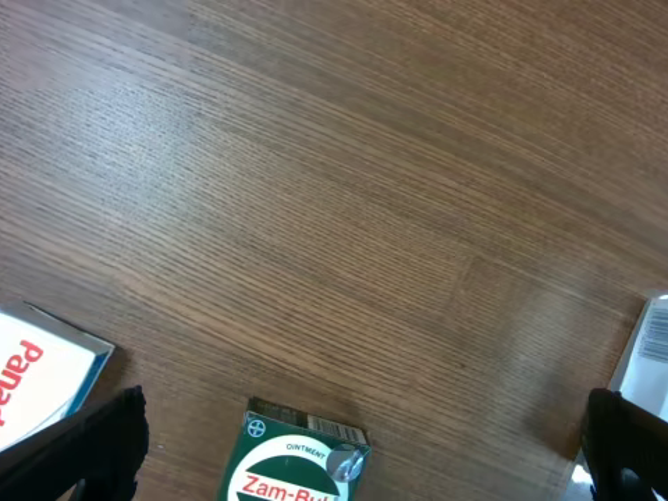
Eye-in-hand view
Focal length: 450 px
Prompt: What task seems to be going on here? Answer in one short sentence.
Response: The gripper seems to be getting ready to pick up a small medicine box.

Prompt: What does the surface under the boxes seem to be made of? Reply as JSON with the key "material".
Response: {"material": "wood or wood-look laminate"}

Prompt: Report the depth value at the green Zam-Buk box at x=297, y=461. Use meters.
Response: 0.210

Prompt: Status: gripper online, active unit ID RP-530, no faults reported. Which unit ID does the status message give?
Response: RP-530

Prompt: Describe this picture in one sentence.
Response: A brown wood-grain surface is seen from above, with a white Panadol box at the left, a green Zam-Buk ointment box at the bottom, a partly visible pale box with a barcode at the right, and black gripper fingers in the lower corners.

